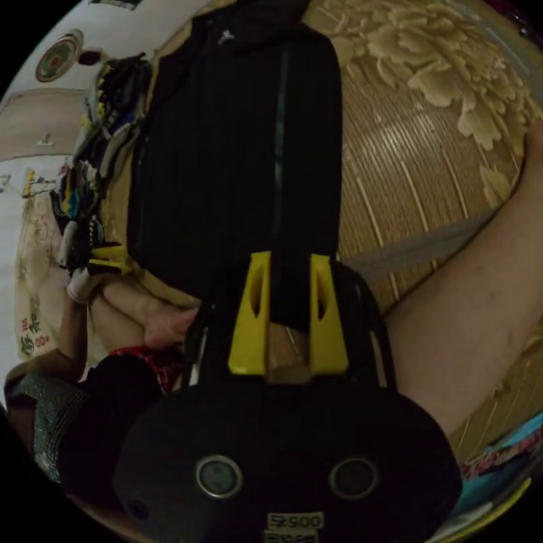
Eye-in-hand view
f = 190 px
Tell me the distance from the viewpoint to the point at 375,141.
15.5 centimetres
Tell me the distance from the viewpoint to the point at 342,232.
19.9 centimetres
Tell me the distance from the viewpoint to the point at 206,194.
29.0 centimetres
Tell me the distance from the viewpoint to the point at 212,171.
27.6 centimetres
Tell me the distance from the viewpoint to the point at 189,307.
40.7 centimetres
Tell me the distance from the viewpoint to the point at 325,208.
20.4 centimetres
